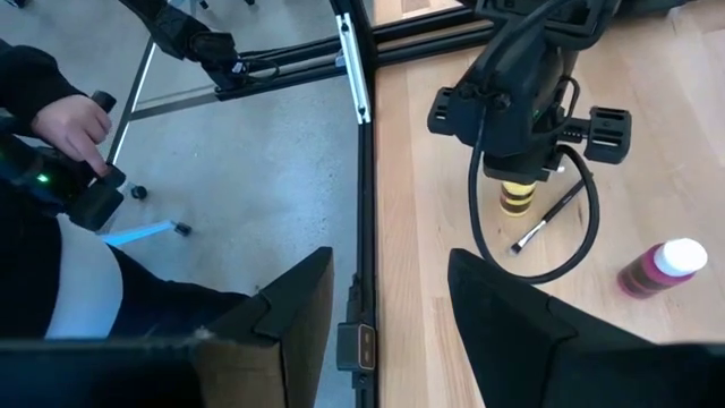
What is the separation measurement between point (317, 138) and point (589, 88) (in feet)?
4.274

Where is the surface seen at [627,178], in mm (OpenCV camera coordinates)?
(302, -27, 413)

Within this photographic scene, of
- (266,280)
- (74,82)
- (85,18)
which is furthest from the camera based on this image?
(85,18)

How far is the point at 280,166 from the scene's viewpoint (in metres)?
1.662

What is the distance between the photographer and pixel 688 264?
0.279 m

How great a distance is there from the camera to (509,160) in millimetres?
308

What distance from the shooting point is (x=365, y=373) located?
39.4 centimetres

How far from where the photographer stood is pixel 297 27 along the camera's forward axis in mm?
2049

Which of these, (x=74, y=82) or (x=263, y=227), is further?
(x=74, y=82)

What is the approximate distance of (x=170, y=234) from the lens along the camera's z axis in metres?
1.670

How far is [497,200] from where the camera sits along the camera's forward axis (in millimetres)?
446

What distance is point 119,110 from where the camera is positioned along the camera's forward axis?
2.202 metres

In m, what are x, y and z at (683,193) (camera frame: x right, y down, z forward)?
(0.346, -0.009, 0.391)

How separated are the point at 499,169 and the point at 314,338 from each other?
273mm

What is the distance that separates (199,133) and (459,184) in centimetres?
175.7

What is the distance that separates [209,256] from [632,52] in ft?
5.025

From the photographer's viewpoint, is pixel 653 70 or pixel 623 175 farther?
pixel 653 70
